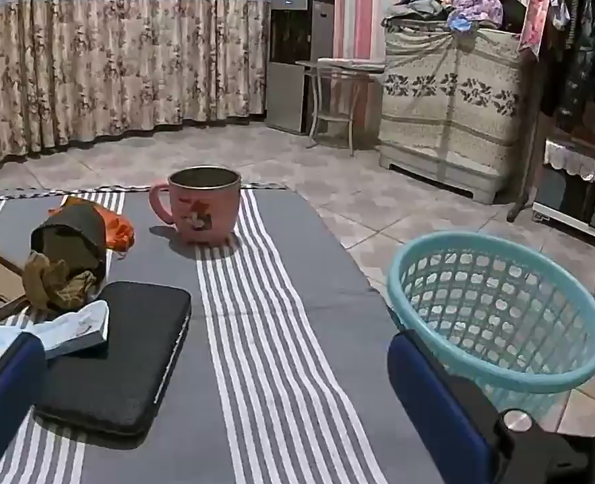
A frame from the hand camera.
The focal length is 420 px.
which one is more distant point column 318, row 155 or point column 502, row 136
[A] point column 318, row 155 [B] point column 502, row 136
A
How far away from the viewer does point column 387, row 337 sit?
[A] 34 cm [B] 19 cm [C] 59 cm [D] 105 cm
A
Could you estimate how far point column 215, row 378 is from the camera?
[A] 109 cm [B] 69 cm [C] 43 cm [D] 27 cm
D
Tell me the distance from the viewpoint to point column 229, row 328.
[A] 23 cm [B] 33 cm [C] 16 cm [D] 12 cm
B
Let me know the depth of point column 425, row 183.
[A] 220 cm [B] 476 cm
A
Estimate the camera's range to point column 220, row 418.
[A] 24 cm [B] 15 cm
A
